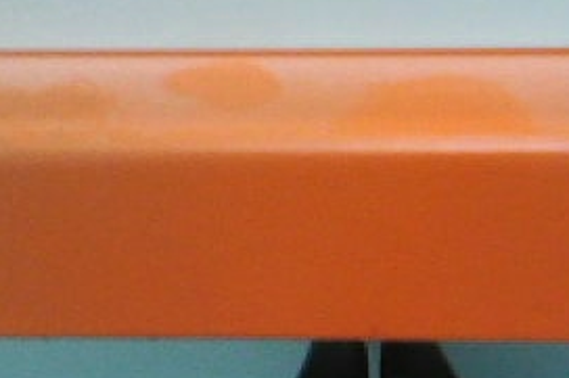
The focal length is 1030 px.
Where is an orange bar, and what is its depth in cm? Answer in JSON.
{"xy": [501, 195], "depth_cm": 8.1}
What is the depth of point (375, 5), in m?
0.09
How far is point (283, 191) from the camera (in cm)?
8.3
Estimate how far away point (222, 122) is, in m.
0.08
